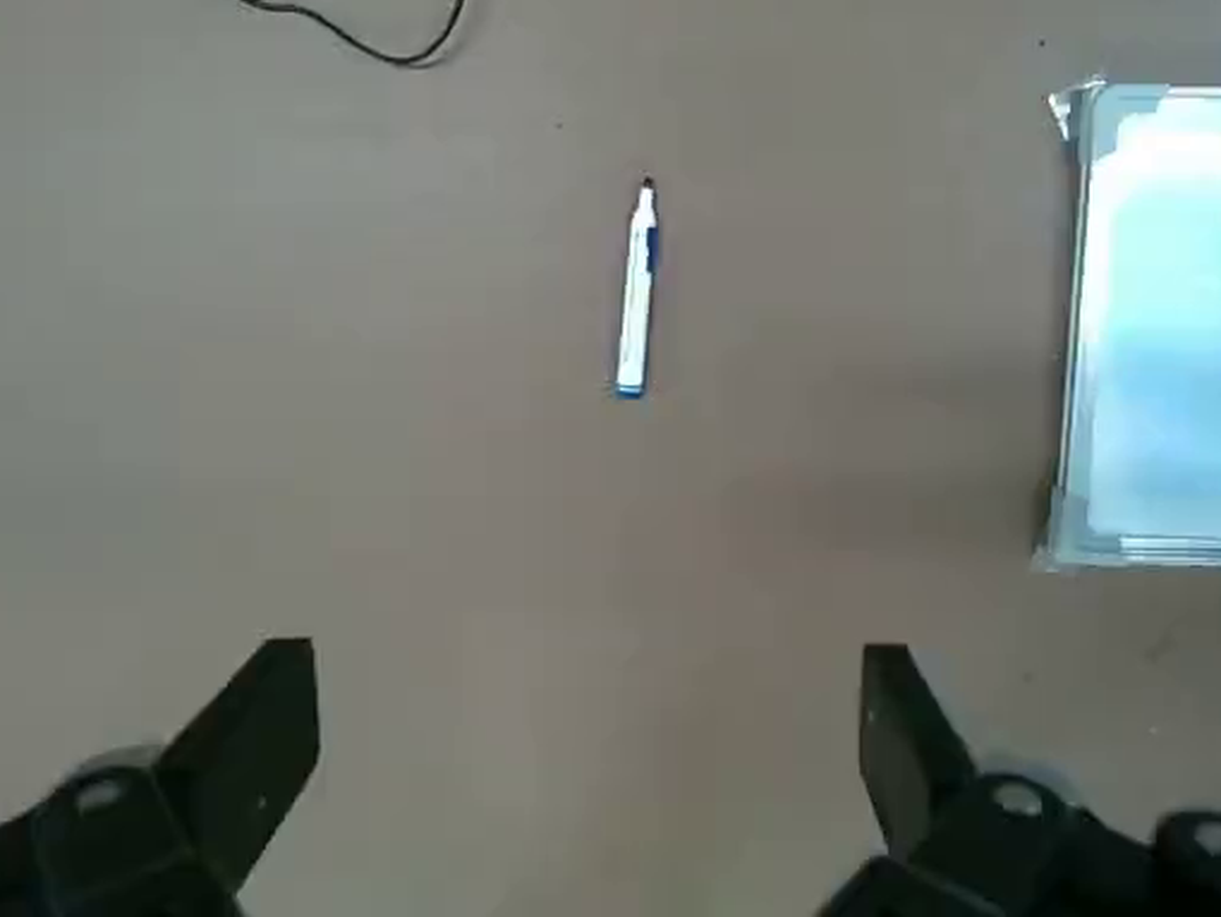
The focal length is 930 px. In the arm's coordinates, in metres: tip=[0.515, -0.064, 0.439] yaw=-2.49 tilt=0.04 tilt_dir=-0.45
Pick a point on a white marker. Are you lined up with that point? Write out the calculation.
White marker: pixel (642, 228)
Going straight down, the gripper lands at: (653, 370)
Error right in the image: about -0.007 m
Error up in the image: about 0.090 m
Image right, in the arm's axes = (cos(yaw), sin(yaw)) = (cos(-2.49), sin(-2.49)) = (-0.795, -0.606)
Image up, in the arm's axes = (-sin(yaw), cos(yaw)) = (0.606, -0.795)
Move = error right * image right + error up * image up = -0.007 * (-0.795, -0.606) + 0.090 * (0.606, -0.795) = (0.060, -0.067) m
Target = tip + move = (0.515, -0.064) + (0.060, -0.067) = (0.575, -0.131) m
Length of the move = sqrt(0.060^2 + (-0.067)^2) = 0.090 m
Lined up (within 0.02 m)? 0.090 >= 0.02, so no
